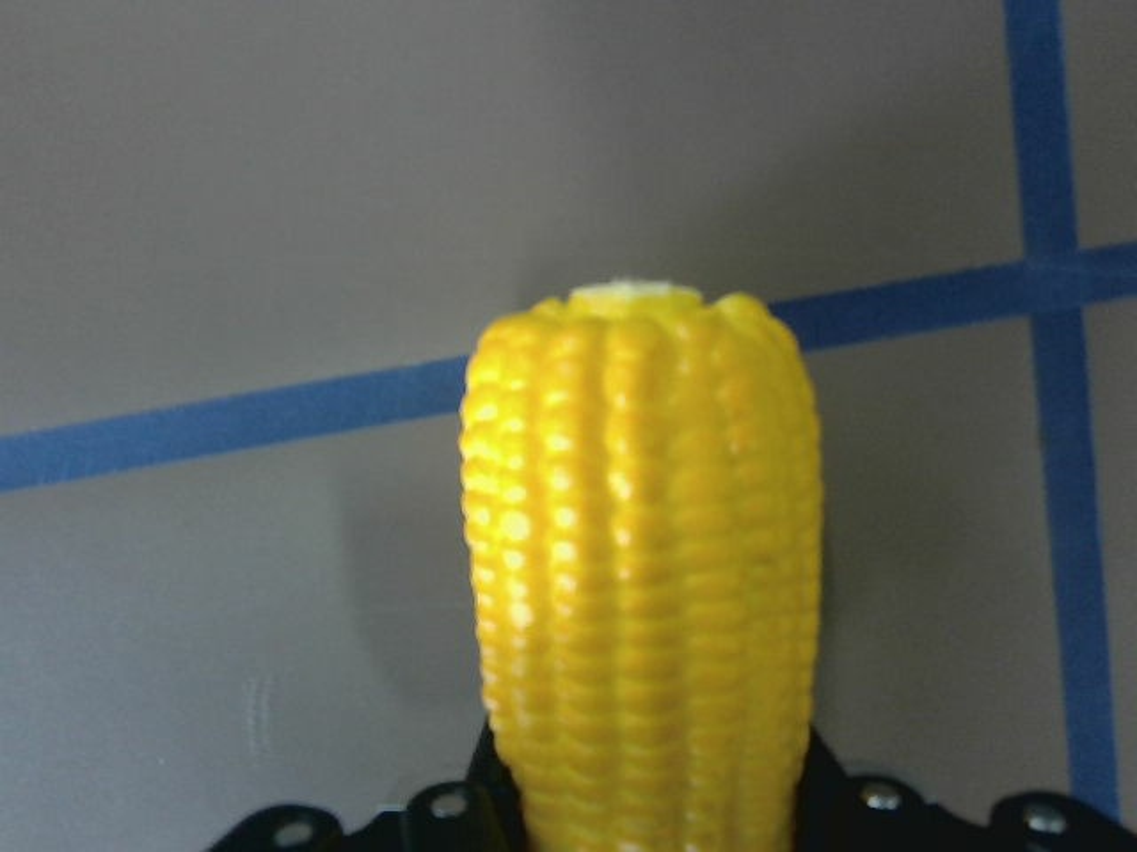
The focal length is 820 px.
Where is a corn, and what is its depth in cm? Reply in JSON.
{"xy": [642, 457], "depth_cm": 9.7}
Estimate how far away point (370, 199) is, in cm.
14.4
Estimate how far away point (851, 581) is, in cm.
15.8
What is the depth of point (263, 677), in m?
0.16
